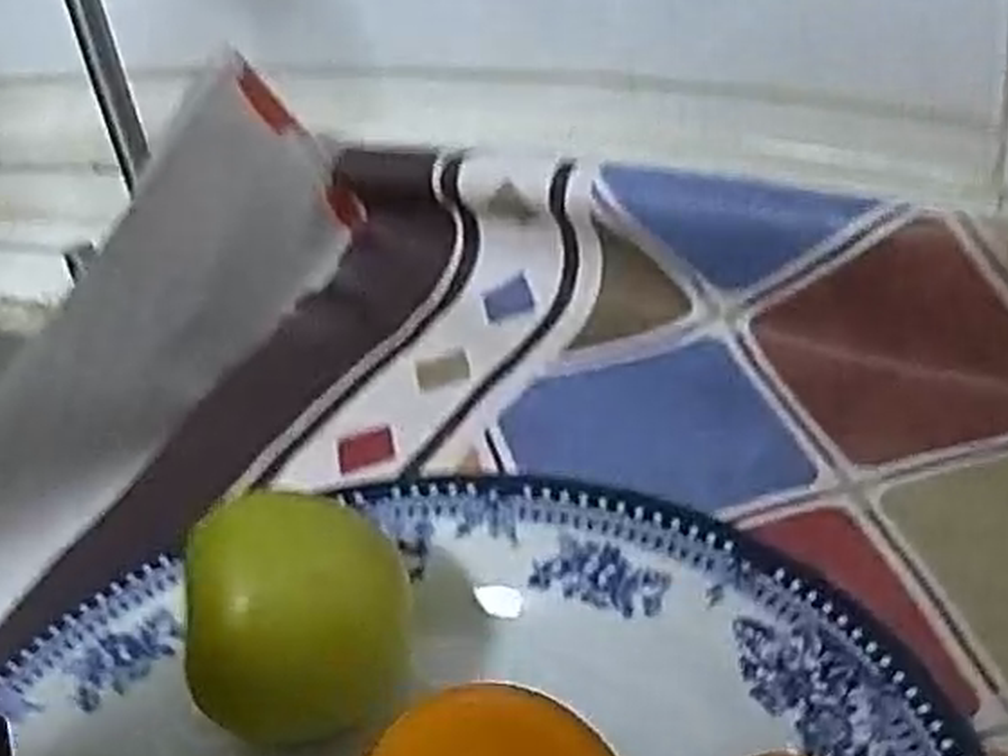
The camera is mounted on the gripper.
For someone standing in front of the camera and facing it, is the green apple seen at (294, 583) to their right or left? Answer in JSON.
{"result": "right"}
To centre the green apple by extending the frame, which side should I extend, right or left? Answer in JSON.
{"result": "left"}
